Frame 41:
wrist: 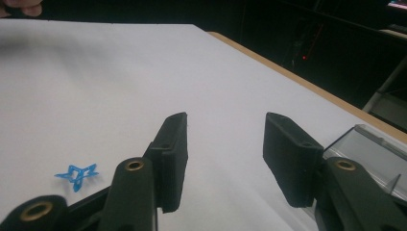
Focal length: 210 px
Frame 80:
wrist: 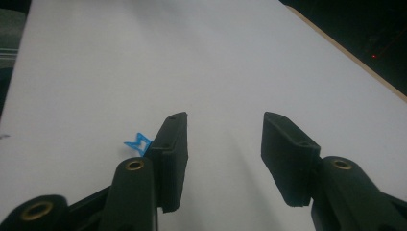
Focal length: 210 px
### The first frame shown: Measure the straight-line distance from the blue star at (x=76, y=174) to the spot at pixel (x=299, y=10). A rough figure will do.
About 1.40 meters.

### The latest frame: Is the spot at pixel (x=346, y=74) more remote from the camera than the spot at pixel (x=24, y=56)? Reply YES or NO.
YES.

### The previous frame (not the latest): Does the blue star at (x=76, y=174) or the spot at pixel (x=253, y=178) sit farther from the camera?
The spot at pixel (x=253, y=178) is more distant.

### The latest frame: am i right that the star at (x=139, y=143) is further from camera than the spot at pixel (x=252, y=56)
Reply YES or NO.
NO.

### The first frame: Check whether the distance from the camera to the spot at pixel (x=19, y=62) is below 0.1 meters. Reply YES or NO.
NO.

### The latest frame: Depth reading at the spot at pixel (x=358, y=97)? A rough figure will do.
I'd say 0.31 meters.

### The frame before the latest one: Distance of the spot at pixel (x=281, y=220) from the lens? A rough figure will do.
0.18 meters or so.

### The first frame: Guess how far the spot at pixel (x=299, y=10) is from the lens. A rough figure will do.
It's about 1.21 meters away.

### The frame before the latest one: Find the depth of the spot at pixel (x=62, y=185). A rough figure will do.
Its depth is about 0.17 meters.

